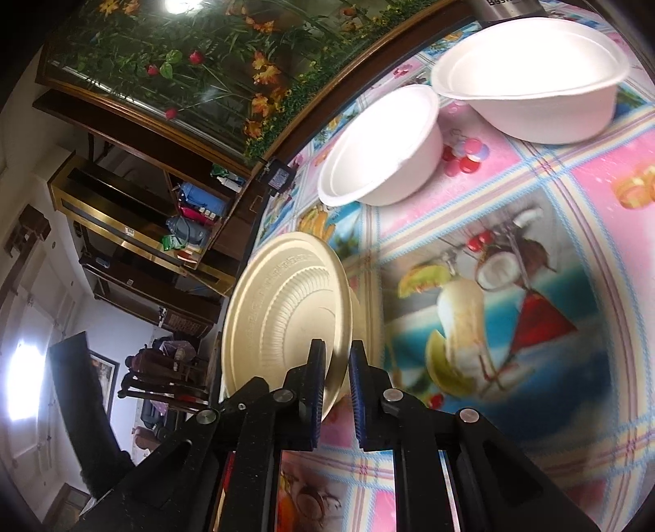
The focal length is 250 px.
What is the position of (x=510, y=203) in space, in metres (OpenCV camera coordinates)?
(0.099, -0.044, 0.112)

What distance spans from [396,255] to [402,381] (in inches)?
3.33

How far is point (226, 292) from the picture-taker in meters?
2.229

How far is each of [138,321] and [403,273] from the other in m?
5.154

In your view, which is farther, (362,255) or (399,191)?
(362,255)

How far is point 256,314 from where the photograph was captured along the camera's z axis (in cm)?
21.5

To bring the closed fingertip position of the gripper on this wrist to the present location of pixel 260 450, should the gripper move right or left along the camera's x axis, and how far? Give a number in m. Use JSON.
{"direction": "left", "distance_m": 0.020}

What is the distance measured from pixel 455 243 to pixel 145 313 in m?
5.114

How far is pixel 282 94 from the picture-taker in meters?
0.929

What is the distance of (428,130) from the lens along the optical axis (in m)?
0.120

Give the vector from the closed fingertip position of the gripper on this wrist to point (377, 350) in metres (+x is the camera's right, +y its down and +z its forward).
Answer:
(0.025, 0.006, 0.022)

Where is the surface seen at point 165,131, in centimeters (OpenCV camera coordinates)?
(-92.9, -82.9, 96.8)

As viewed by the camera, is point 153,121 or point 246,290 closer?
point 246,290

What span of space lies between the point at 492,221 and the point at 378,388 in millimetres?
107

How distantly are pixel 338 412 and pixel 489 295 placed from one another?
0.388 ft

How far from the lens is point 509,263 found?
104mm

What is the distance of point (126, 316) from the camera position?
3476 millimetres

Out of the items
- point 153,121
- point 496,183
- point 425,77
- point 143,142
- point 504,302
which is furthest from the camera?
point 143,142

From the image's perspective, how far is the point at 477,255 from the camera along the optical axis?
120 millimetres

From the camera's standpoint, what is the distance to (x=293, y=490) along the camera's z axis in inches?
5.76

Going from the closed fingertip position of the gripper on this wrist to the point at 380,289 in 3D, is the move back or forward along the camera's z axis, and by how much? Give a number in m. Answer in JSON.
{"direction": "forward", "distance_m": 0.040}

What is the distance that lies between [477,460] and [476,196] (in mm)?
142

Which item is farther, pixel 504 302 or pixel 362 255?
pixel 362 255

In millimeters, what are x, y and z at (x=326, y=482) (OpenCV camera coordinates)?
(-6, 136, 130)

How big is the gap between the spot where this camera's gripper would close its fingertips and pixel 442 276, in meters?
0.072

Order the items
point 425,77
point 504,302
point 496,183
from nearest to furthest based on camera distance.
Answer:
point 504,302 < point 496,183 < point 425,77

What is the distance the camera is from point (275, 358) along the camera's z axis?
8.18 inches
